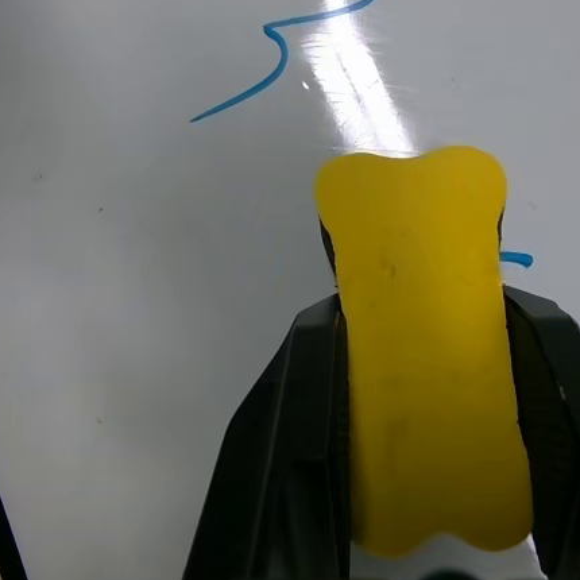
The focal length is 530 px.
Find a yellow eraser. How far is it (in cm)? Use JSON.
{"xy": [425, 344], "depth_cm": 8.0}
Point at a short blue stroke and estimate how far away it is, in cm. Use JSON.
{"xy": [517, 261], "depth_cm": 12.5}
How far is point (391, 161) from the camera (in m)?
0.093
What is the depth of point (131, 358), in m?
0.122
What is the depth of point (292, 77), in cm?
13.3
